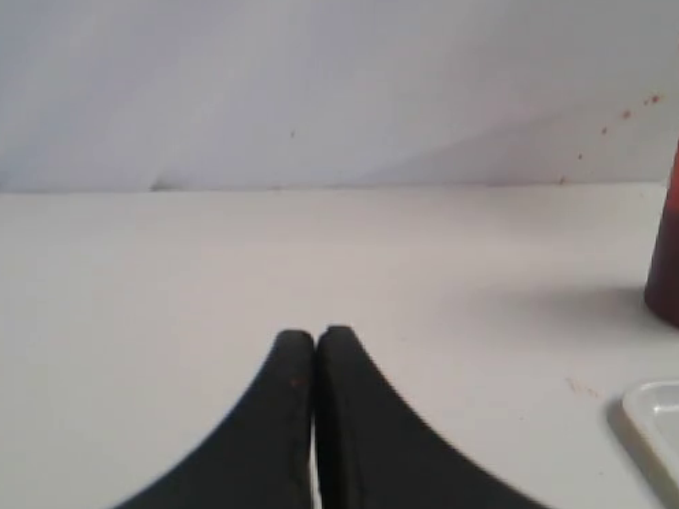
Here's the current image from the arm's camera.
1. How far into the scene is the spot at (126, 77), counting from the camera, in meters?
0.636 meters
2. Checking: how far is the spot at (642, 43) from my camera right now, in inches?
25.4 inches
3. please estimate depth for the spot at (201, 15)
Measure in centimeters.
61.0 centimeters
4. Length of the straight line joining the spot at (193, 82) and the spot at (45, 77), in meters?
0.141 meters
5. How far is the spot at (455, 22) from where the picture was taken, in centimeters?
62.5 centimeters
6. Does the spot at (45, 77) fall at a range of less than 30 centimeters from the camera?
No
